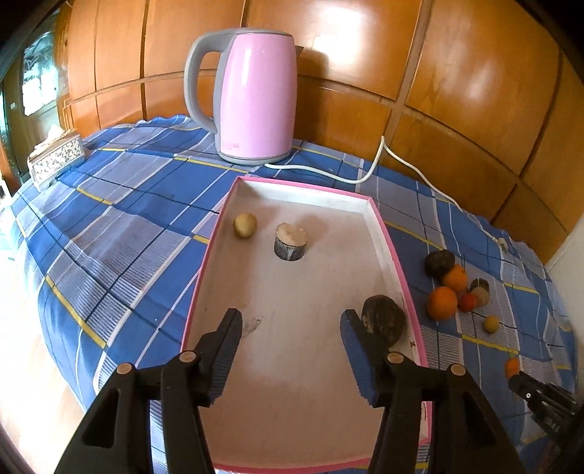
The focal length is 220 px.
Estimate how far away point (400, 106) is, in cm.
36.1
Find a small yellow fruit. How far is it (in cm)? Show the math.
Position in the image: (245, 225)
Opposite edges: (245, 212), (245, 239)
Span in the image = 239 - 212 = 27 px
Physical span ≈ 2.8 cm
Depth = focal length · physical span / span in the image = 220 · 2.8 / 27 = 22.8 cm
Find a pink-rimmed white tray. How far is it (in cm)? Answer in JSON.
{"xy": [384, 235], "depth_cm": 24.5}
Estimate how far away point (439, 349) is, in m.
0.186
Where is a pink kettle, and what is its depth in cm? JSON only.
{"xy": [256, 95], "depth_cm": 27.3}
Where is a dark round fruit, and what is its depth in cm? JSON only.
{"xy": [385, 319], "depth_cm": 16.9}
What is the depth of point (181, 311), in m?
0.175
